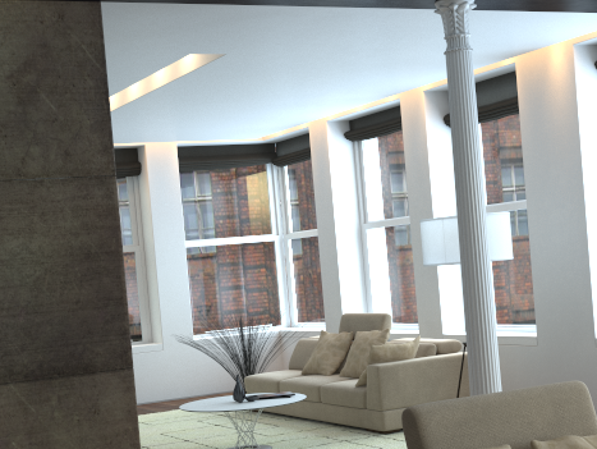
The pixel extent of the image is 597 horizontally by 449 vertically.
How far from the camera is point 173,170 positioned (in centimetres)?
1335

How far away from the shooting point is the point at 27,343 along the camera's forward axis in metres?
5.58

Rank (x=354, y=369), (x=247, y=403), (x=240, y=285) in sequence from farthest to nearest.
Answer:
(x=240, y=285), (x=354, y=369), (x=247, y=403)

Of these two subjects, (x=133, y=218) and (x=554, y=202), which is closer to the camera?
(x=554, y=202)

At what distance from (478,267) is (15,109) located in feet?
8.97

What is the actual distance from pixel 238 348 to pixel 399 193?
2415 mm

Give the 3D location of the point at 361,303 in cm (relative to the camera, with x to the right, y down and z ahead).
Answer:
(69, 89, 1266)

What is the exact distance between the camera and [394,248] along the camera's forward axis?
39.9ft

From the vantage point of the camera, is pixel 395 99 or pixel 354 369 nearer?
pixel 354 369

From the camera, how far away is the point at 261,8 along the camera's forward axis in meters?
6.84

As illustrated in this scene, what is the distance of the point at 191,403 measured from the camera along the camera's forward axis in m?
9.13

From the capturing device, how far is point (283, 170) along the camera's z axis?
47.0 ft

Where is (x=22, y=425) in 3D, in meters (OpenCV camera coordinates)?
(-1.38, 1.00, 5.53)

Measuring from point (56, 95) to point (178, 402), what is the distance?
762 cm

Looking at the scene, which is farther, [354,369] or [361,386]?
[354,369]

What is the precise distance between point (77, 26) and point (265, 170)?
336 inches

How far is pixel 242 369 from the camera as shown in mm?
12251

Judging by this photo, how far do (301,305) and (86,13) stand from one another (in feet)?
28.0

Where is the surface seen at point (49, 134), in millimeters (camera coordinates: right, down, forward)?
(-1261, -452, 5712)

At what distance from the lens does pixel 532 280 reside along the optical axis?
33.6 feet

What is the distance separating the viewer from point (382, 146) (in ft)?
40.4

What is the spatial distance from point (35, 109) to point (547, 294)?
209 inches

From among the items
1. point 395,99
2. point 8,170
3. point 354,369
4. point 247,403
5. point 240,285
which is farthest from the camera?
point 240,285
